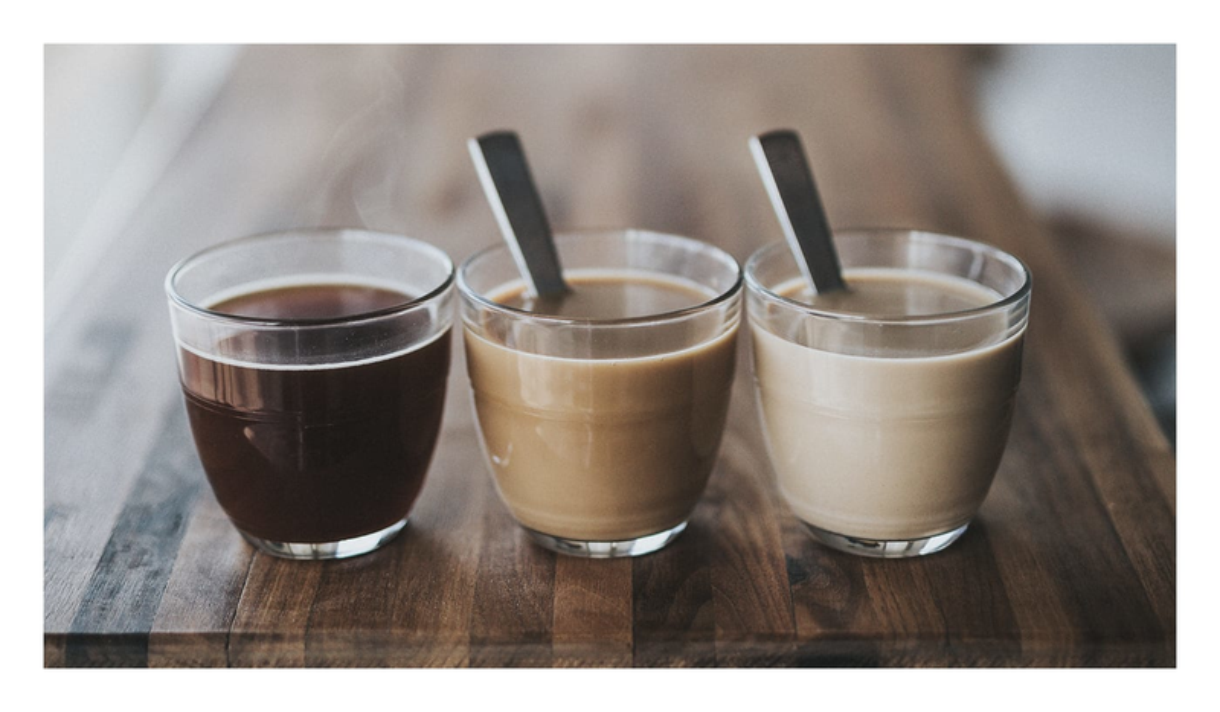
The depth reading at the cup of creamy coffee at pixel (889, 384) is 544 millimeters.
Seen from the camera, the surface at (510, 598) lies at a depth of 559 millimeters.
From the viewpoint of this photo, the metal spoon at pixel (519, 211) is 583 millimeters away.
